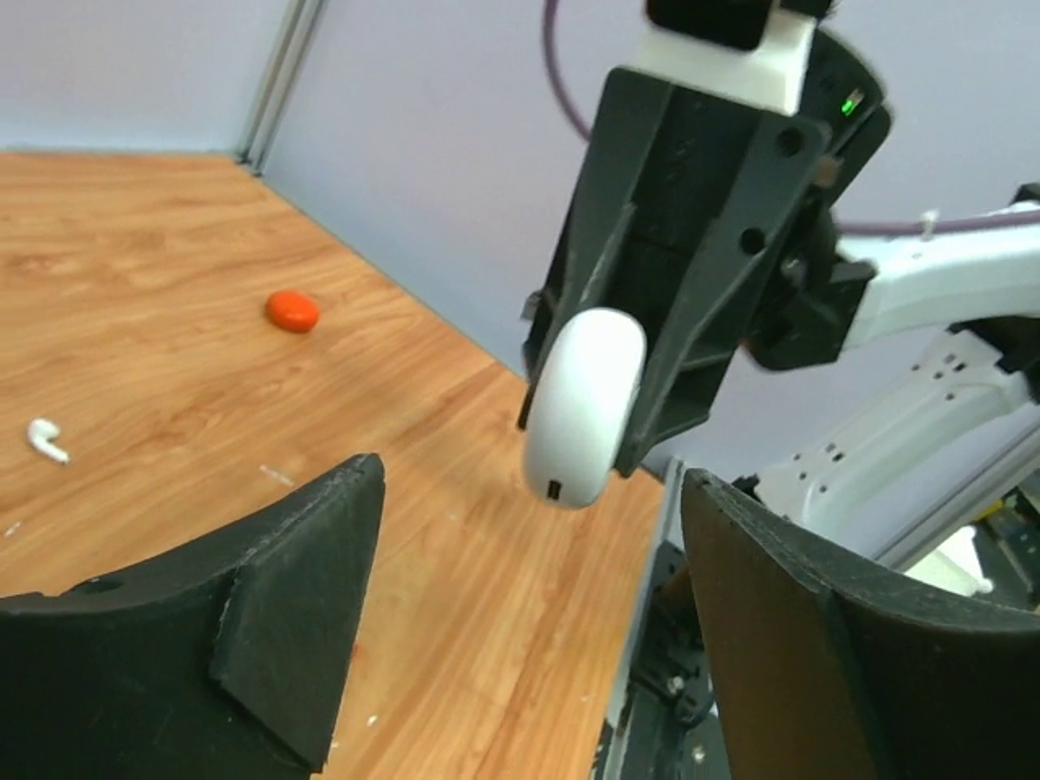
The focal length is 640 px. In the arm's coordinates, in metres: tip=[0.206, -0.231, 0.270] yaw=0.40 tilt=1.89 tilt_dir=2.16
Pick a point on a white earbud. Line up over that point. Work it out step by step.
White earbud: pixel (41, 434)
Where the gripper would land: (526, 474)
Error right in the image: about -0.201 m
Error up in the image: about 0.189 m
Image right, in the arm's axes = (cos(yaw), sin(yaw)) = (cos(0.40), sin(0.40)) = (0.921, 0.389)
Image up, in the arm's axes = (-sin(yaw), cos(yaw)) = (-0.389, 0.921)
Move = error right * image right + error up * image up = -0.201 * (0.921, 0.389) + 0.189 * (-0.389, 0.921) = (-0.259, 0.096) m
New position = tip + move = (0.206, -0.231) + (-0.259, 0.096) = (-0.053, -0.135) m
Distance to move = sqrt((-0.259)^2 + 0.096^2) = 0.276 m
Lined up before the move (within 0.02 m)? 0.276 >= 0.02, so no
